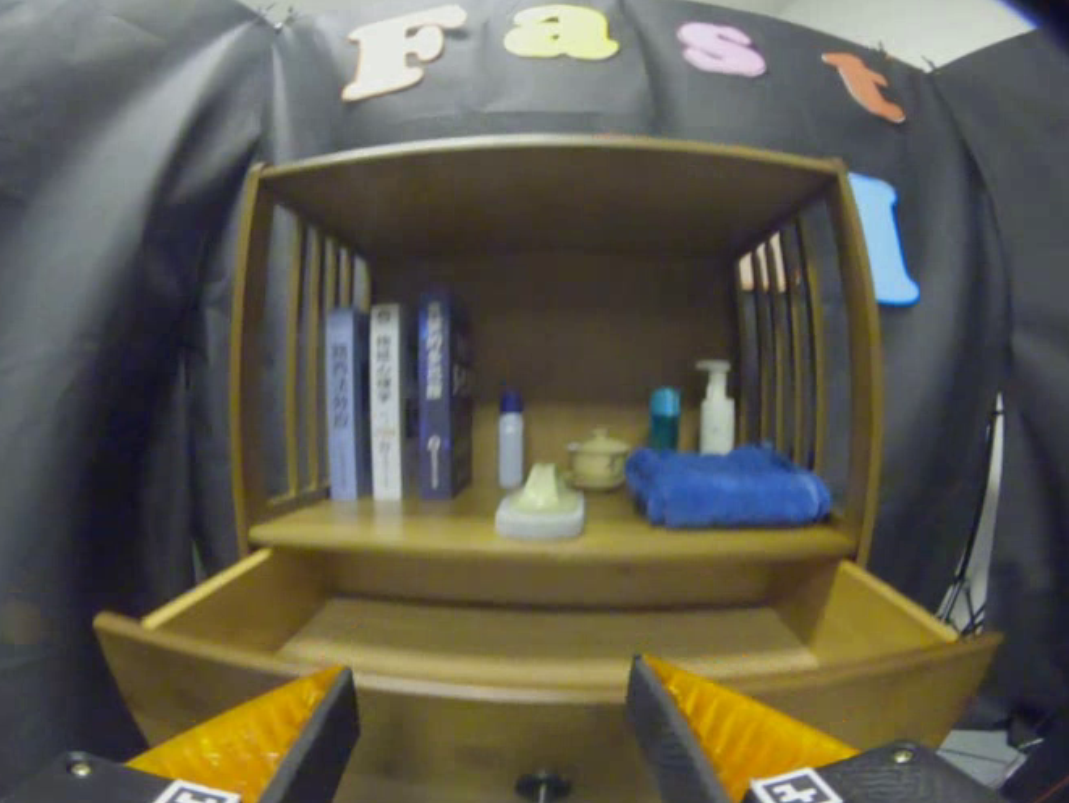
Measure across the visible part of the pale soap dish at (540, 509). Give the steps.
Real size ≈ 7.1 cm
Edges: (500, 501), (584, 501)
Size in pixels = 584 − 500 = 84 px
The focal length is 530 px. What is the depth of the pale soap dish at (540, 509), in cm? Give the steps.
Depth = focal length × real size / size in pixels = 530 × 7.1 / 84 = 44.8 cm
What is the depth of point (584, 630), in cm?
48.5
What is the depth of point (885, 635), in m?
0.291
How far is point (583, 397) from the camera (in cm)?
72.1
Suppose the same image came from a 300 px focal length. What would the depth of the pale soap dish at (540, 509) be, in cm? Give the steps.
Depth = focal length × real size / size in pixels = 300 × 7.1 / 84 = 25.4 cm
